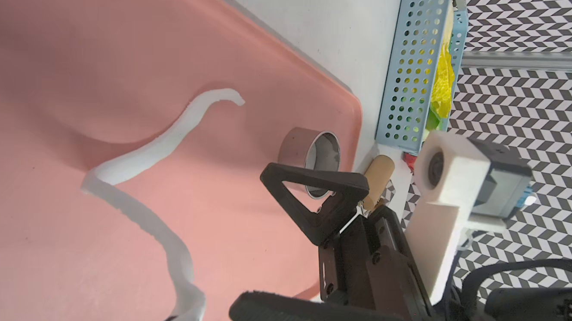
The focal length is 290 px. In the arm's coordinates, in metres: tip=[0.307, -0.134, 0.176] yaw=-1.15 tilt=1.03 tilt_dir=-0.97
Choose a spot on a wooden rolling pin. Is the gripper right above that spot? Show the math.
Wooden rolling pin: pixel (379, 171)
Spot straight below the gripper: (79, 197)
Offset right in the image: about 0.411 m
Offset up in the image: about -0.112 m, after correcting for the viewing angle (in raw pixels, the point is above the landing spot)
Image right, in the arm's axes = (cos(yaw), sin(yaw)) = (cos(-1.15), sin(-1.15)) = (0.408, -0.913)
Image up, in the arm's axes = (-sin(yaw), cos(yaw)) = (0.913, 0.408)
Move = offset right * image right + offset up * image up = 0.411 * (0.408, -0.913) + (-0.112) * (0.913, 0.408) = (0.065, -0.421) m
Target = tip + move = (0.307, -0.134) + (0.065, -0.421) = (0.372, -0.555) m
Length of the move = sqrt(0.065^2 + (-0.421)^2) = 0.426 m
Lined up (within 0.02 m)? 0.426 >= 0.02, so no
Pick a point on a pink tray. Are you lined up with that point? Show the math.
Pink tray: pixel (72, 41)
Spot straight below the gripper: (79, 197)
Offset right in the image: about 0.014 m, after correcting for the viewing angle (in raw pixels, the point is left of the landing spot)
Offset up in the image: about 0.083 m
Image right, in the arm's axes = (cos(yaw), sin(yaw)) = (cos(-1.15), sin(-1.15)) = (0.408, -0.913)
Image up, in the arm's axes = (-sin(yaw), cos(yaw)) = (0.913, 0.408)
Move = offset right * image right + offset up * image up = 0.014 * (0.408, -0.913) + 0.083 * (0.913, 0.408) = (0.081, 0.021) m
Target = tip + move = (0.307, -0.134) + (0.081, 0.021) = (0.388, -0.113) m
Length of the move = sqrt(0.081^2 + 0.021^2) = 0.084 m
Lined up (within 0.02 m)? 0.084 >= 0.02, so no
